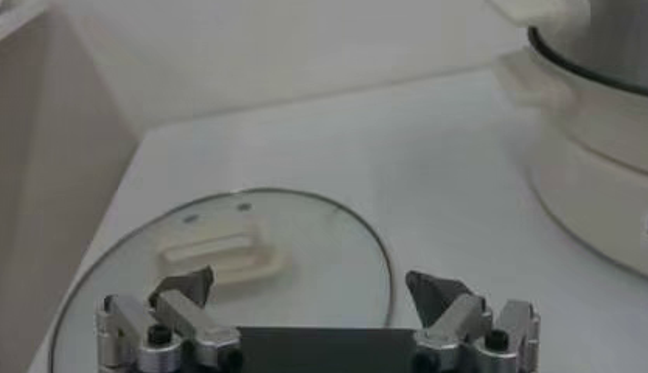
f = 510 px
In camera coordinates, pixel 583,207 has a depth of 39.3 centimetres.
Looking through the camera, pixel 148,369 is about 14.5 centimetres away.
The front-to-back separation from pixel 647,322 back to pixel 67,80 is 32.9 centimetres.
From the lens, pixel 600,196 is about 37.1 centimetres away.
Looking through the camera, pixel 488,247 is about 43.0 centimetres away.
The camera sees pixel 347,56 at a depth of 68.7 centimetres.
